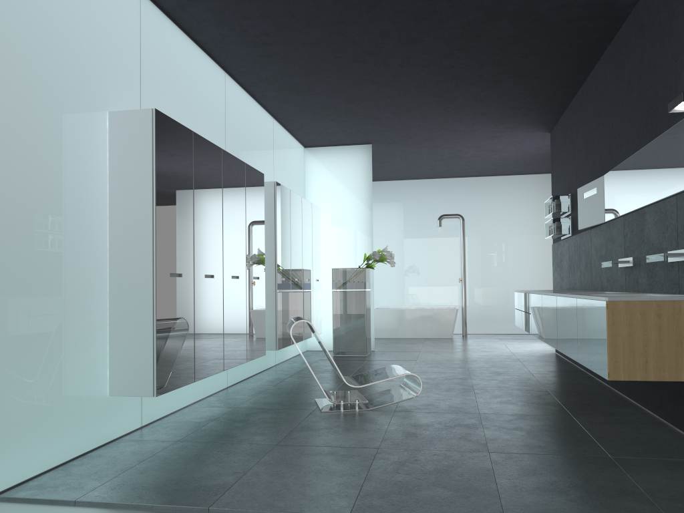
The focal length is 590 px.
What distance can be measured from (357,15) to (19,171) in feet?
11.4

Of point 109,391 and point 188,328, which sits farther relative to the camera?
point 188,328

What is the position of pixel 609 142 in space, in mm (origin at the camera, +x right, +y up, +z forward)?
(2964, 1405, 6562)

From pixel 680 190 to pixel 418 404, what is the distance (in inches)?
118

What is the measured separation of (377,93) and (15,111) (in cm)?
522

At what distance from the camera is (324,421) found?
204 inches

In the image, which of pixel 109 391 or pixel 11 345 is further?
pixel 109 391

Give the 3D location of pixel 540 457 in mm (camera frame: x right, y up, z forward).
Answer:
(1348, -1279, 4017)

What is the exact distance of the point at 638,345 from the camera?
3.94 m

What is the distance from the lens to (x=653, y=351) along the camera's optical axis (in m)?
3.92

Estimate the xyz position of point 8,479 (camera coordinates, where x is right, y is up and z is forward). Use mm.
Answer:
(-1982, -1247, 3519)

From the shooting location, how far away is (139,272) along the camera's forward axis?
455cm

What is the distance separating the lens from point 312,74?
7.27 meters

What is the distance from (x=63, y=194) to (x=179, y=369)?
1.67 meters

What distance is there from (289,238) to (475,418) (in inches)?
160

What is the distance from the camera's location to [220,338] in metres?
5.77

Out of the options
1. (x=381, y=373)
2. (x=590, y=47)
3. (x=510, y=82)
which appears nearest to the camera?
(x=381, y=373)

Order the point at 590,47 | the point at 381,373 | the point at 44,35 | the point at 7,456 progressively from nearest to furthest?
the point at 7,456, the point at 44,35, the point at 381,373, the point at 590,47

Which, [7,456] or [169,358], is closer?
[7,456]

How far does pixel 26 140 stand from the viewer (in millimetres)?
3724

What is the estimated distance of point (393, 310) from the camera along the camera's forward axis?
13316 mm

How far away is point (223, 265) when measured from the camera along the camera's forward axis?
589 centimetres

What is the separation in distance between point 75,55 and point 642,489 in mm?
4650
